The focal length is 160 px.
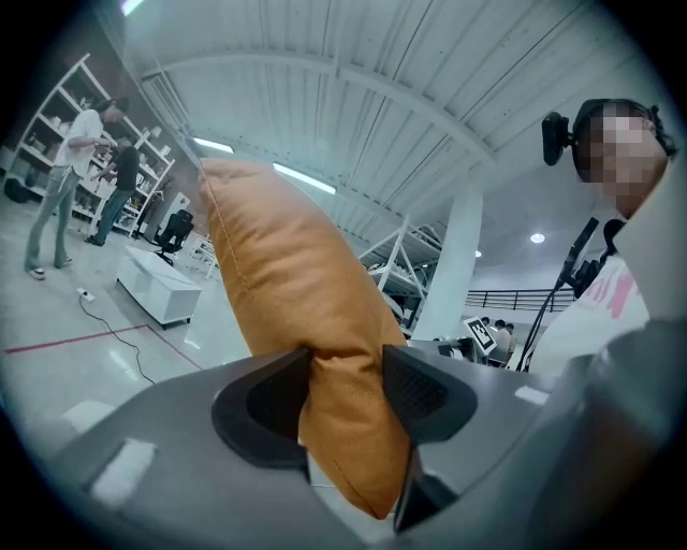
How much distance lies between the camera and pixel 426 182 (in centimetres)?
193.1

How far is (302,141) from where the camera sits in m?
2.083

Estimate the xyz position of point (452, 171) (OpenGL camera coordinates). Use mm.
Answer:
(1294, 1219, -1569)

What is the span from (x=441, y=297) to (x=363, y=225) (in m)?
3.136

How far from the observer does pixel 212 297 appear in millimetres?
2441

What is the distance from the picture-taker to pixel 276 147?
237.5 centimetres

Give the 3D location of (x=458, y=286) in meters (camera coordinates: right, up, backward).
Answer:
(0.927, -0.118, -1.168)

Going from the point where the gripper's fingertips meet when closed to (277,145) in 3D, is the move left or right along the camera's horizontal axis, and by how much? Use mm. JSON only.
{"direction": "left", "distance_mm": 1205}

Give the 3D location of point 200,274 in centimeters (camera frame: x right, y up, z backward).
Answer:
(-348.4, -6.2, -313.0)

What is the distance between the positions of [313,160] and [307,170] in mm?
364

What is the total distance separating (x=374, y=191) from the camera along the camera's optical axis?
2.622 metres

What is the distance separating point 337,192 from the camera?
9.186 ft

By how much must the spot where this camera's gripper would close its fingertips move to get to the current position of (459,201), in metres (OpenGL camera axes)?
(1.190, 0.793, -1.305)

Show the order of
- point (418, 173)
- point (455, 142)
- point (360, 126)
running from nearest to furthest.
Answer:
point (455, 142)
point (360, 126)
point (418, 173)

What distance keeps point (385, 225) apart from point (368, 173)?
1452 millimetres

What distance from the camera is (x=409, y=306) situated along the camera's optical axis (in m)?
5.728

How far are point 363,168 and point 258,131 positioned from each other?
1.963 m

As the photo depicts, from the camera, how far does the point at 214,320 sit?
176.3cm

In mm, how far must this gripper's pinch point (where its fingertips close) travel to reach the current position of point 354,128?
2351

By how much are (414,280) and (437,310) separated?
338 millimetres

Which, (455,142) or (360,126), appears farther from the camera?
(360,126)

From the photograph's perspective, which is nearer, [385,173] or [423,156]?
[423,156]

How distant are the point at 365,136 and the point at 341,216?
2397mm

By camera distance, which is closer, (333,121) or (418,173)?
(333,121)

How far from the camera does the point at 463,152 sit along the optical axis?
1.274m

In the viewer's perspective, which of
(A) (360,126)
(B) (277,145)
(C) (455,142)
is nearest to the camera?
(C) (455,142)
